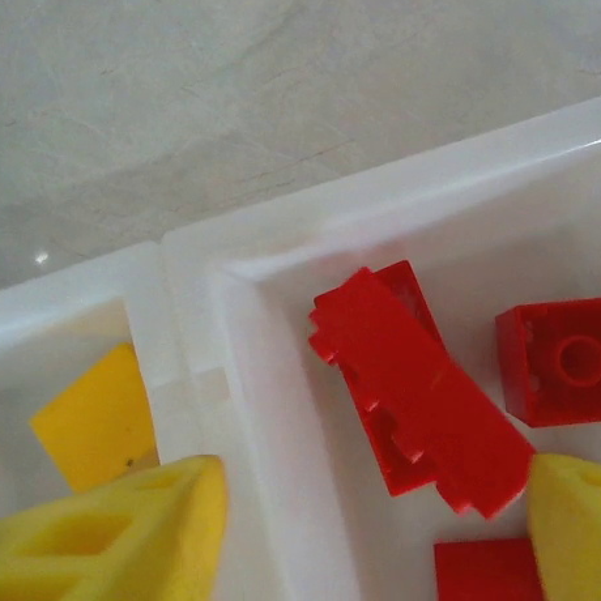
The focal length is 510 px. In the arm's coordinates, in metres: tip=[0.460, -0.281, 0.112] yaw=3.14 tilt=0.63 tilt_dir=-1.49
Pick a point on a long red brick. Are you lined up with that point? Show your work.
Long red brick: at (420, 392)
Going straight down, the gripper lands at: (388, 445)
Error right in the image ≈ 0.009 m
Error up in the image ≈ 0.015 m
Image right, in the arm's axes = (cos(yaw), sin(yaw)) = (cos(3.14), sin(3.14)) = (-1.000, 0.002)
Image up, in the arm's axes = (-sin(yaw), cos(yaw)) = (-0.002, -1.000)
Move = error right × image right + error up × image up = 0.009 × (-1.000, 0.002) + 0.015 × (-0.002, -1.000) = (-0.009, -0.015) m
New position = tip + move = (0.460, -0.281) + (-0.009, -0.015) = (0.451, -0.296) m
Distance to move = √((-0.009)² + (-0.015)²) = 0.017 m
Lined up (within 0.02 m)? 0.017 < 0.02, so yes
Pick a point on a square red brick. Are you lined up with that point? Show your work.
Square red brick: at (576, 359)
Going straight down, the gripper lands at: (388, 445)
Error right in the image ≈ 0.052 m
Error up in the image ≈ 0.023 m
Image right, in the arm's axes = (cos(yaw), sin(yaw)) = (cos(3.14), sin(3.14)) = (-1.000, 0.002)
Image up, in the arm's axes = (-sin(yaw), cos(yaw)) = (-0.002, -1.000)
Move = error right × image right + error up × image up = 0.052 × (-1.000, 0.002) + 0.023 × (-0.002, -1.000) = (-0.052, -0.023) m
New position = tip + move = (0.460, -0.281) + (-0.052, -0.023) = (0.408, -0.304) m
Distance to move = √((-0.052)² + (-0.023)²) = 0.057 m
Lined up (within 0.02 m)? 0.057 ≥ 0.02, so no
